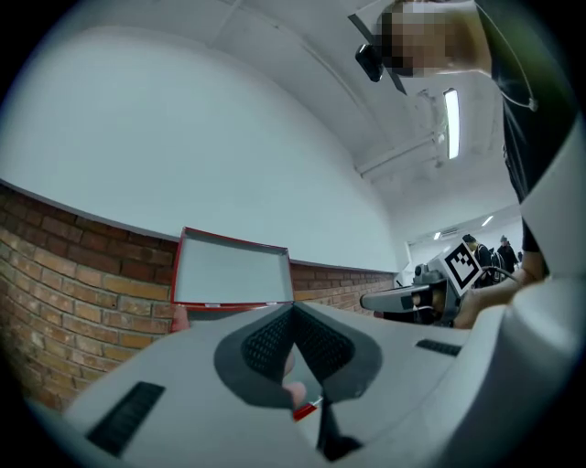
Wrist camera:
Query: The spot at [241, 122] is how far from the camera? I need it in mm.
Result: 572mm.
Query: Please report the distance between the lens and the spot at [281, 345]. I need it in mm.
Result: 84mm.
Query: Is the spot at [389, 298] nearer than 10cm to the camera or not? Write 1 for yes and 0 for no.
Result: 0
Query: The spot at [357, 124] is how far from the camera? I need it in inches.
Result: 56.3in.
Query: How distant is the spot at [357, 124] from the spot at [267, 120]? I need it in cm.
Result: 141.9cm.
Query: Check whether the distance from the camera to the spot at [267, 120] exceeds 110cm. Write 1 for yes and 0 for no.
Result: 0
